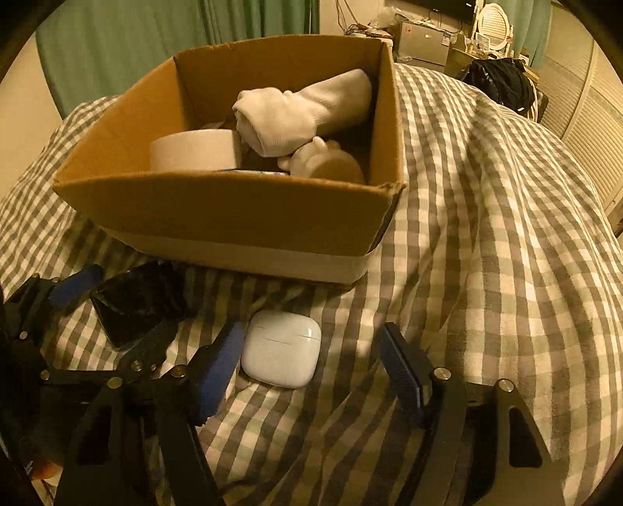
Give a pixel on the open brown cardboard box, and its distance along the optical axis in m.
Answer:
(234, 218), 0.090 m

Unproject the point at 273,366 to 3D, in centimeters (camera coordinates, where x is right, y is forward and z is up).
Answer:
(-2.4, 13.9, -6.6)

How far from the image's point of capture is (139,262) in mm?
178

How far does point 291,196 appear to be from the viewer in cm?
7.3

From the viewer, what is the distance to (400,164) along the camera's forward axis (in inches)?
2.81

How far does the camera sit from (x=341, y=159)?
150mm

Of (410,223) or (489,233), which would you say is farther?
(410,223)

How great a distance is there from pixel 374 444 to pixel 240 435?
9.1cm

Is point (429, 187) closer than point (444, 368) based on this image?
No

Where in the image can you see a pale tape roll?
(195, 150)

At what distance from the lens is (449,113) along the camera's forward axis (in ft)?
0.703

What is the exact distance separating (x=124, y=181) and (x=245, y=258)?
7.4 cm

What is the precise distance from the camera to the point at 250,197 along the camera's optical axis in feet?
0.252

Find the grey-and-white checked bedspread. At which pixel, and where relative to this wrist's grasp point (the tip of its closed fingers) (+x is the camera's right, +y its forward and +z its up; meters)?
[506, 273], offset (0.090, -0.044, 0.031)

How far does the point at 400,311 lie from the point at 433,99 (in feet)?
0.915

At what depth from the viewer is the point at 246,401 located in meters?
0.136

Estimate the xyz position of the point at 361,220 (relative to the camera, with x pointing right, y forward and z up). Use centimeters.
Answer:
(1.7, 7.9, 1.4)

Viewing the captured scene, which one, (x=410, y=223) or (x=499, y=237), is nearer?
(x=499, y=237)

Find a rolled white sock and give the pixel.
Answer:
[300, 113]

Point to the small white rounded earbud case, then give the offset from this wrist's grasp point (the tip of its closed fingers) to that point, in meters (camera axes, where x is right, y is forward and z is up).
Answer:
(281, 347), offset (-0.020, 0.014, -0.018)

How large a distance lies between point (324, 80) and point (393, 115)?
0.144 m

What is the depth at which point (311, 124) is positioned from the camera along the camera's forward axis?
0.548 feet
